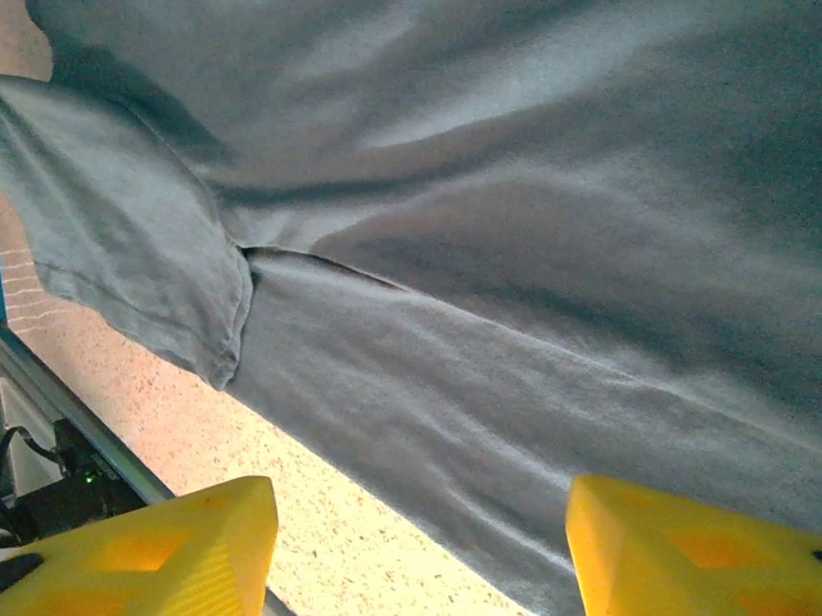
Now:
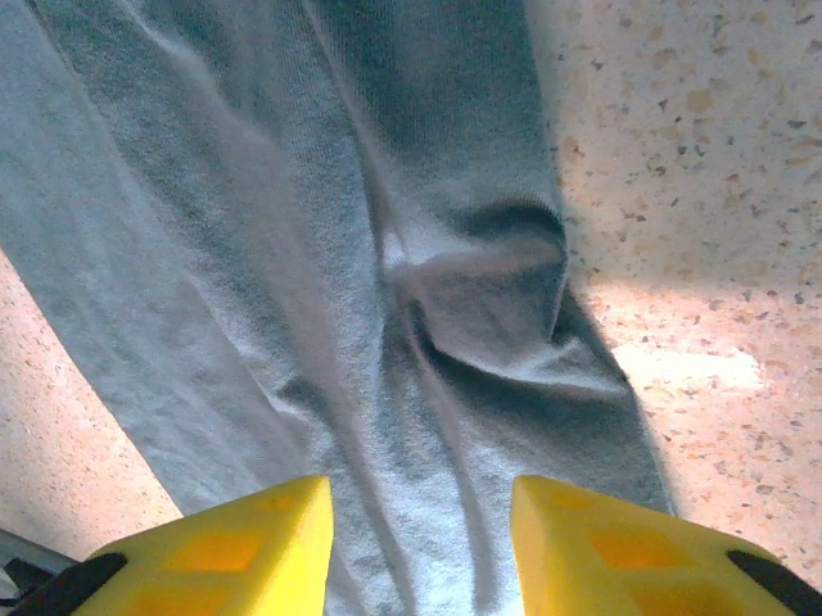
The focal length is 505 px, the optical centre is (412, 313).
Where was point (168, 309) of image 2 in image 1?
[374, 311]
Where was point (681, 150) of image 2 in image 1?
out of view
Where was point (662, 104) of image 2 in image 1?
out of view
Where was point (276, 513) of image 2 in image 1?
on the gripper
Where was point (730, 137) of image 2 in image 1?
out of view
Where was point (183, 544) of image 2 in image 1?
on the gripper
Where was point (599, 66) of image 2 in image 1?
out of view
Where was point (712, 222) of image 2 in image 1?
out of view
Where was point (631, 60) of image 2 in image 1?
out of view
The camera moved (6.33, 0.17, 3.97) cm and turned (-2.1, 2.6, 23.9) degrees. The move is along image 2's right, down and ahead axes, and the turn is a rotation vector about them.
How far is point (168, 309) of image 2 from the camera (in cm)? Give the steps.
Match in image 1: (374, 311)
Lens distortion: small
Corrected for the turn = (374, 311) rotated by (2.1, -2.6, -23.9) degrees = (350, 313)
Shift in x = 350 - 168 = 182 px
Pixels from centre = 350 - 412 = -62 px
Depth = (focal length × move right - pixels from centre × move ahead) / shift = (505 × 6.33 - (-62) × 3.97) / 182 = (3196.65 - (-246.14)) / 182 = 3442.79 / 182 = 18.9 cm
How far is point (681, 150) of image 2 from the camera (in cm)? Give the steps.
Match in image 1: out of view, so can't triangulate
Estimated depth ≈ 9.6 cm
